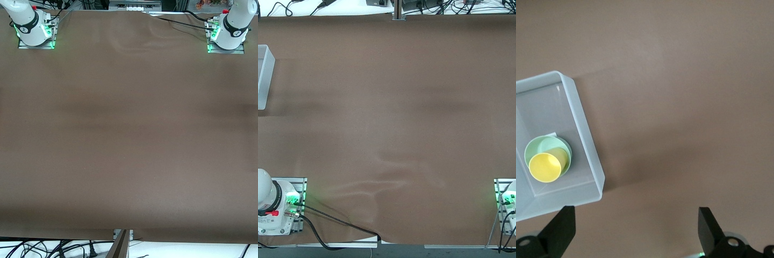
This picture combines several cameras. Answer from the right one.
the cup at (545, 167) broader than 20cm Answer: no
